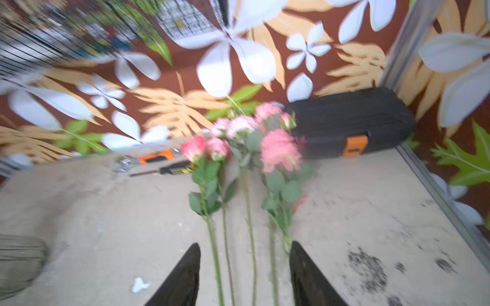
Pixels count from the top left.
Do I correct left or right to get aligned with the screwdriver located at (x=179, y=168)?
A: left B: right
A: left

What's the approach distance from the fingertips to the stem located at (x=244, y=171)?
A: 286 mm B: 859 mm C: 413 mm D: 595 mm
A: 286 mm

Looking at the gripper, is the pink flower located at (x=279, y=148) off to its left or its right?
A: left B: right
B: right

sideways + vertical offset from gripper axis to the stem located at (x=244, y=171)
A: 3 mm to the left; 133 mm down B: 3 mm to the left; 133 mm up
A: 3 mm to the left; 133 mm down

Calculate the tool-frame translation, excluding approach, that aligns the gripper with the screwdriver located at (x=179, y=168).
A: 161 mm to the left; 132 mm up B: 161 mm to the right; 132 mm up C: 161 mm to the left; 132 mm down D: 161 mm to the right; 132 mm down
C: 161 mm to the left; 132 mm down

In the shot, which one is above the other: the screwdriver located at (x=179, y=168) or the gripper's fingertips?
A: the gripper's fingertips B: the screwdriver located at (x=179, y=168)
B: the screwdriver located at (x=179, y=168)

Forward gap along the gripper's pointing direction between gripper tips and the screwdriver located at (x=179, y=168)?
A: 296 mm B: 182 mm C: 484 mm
A: 296 mm

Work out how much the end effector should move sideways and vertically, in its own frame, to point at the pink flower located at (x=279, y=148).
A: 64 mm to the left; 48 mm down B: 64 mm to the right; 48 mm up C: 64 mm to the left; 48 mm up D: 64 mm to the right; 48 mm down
D: 64 mm to the right; 48 mm down

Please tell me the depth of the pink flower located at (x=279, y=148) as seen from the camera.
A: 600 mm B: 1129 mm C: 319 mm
C: 319 mm

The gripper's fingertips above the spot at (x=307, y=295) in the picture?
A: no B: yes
B: yes

